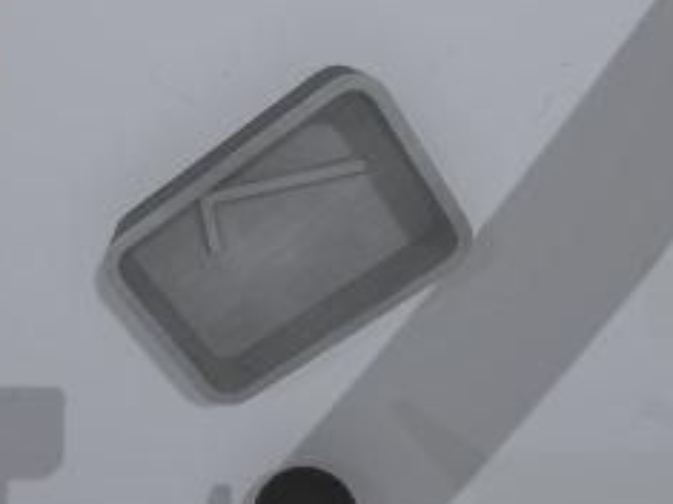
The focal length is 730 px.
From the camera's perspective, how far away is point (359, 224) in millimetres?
362

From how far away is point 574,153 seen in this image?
1.222 feet

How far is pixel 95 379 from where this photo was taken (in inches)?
14.48

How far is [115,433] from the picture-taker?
0.380 meters

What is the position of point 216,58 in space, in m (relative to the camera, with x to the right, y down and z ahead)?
(-0.055, -0.086, 0.330)

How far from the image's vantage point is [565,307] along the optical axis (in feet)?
1.306

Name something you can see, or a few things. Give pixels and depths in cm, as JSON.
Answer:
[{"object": "tray", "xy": [290, 239], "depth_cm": 35.9}, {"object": "hex key", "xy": [267, 187], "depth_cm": 34.0}]

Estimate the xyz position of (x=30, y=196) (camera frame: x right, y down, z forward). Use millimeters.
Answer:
(-146, -28, 333)

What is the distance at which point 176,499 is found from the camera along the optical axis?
15.70 inches

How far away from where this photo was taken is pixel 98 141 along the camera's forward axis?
33.1cm

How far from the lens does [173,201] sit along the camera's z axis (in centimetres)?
30.4
